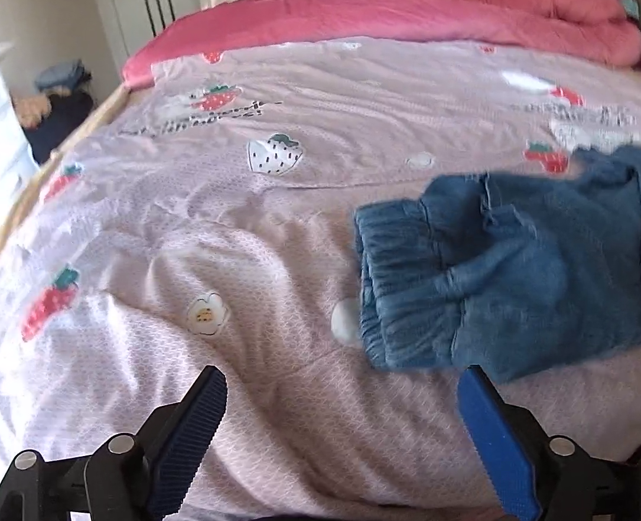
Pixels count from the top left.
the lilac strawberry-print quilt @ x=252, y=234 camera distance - 27.3 cm
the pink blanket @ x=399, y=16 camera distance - 68.5 cm
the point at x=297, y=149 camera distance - 37.5 cm
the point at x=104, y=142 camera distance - 47.7 cm
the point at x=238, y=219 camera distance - 30.5 cm
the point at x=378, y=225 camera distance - 18.8 cm
